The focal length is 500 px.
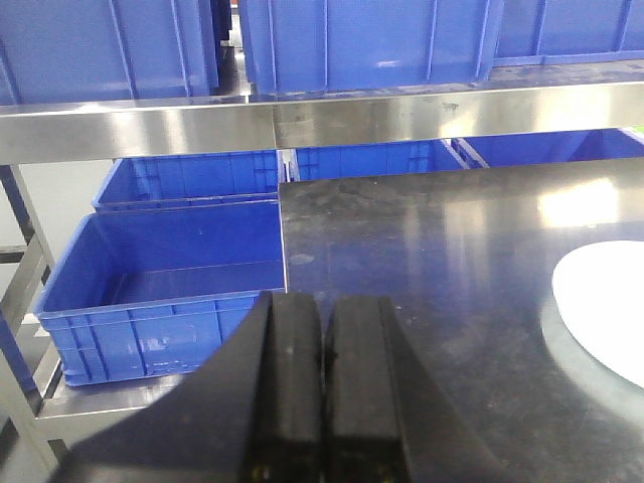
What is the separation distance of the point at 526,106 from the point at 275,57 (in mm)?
306

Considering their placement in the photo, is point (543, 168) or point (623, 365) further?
point (543, 168)

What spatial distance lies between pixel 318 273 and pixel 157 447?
398 millimetres

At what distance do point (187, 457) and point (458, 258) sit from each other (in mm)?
439

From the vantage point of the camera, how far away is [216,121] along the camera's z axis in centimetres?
56.6

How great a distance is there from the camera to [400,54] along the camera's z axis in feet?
2.02

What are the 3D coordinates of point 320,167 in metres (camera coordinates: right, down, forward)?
(0.033, -0.149, 1.392)

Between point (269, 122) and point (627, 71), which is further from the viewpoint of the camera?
point (627, 71)

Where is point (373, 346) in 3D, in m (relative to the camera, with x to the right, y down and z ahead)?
(0.012, 0.024, 0.094)

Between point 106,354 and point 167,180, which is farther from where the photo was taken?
point 167,180

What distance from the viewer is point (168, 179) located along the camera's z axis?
1.41m

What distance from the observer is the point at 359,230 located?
20.35 inches

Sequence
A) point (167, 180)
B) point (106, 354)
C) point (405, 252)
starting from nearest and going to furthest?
point (405, 252) → point (106, 354) → point (167, 180)

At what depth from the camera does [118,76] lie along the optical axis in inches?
23.34

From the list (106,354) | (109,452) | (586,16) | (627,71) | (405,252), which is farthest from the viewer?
(106,354)

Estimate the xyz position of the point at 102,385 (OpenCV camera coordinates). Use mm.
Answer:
(-360, 288, 873)

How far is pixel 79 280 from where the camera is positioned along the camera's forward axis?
948mm

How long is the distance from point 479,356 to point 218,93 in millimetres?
420

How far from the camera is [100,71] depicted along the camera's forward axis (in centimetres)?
58.6

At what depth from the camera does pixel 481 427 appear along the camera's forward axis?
0.32 m

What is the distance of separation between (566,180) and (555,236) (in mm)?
127

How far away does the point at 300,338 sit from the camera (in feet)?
0.33

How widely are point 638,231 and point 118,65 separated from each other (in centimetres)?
59.3
